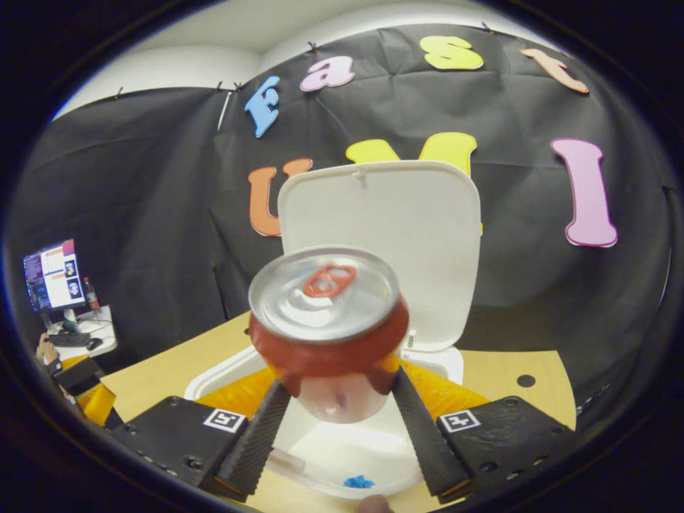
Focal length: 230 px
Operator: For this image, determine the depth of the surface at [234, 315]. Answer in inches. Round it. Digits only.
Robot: 42
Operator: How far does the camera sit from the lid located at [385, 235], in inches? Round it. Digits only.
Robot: 7
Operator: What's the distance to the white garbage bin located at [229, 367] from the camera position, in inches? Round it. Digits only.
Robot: 7
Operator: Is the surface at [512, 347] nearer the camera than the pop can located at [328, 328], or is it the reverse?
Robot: pop can located at [328, 328]
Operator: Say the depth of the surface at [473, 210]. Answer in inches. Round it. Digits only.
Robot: 6
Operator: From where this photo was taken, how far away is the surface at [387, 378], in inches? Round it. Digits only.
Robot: 4
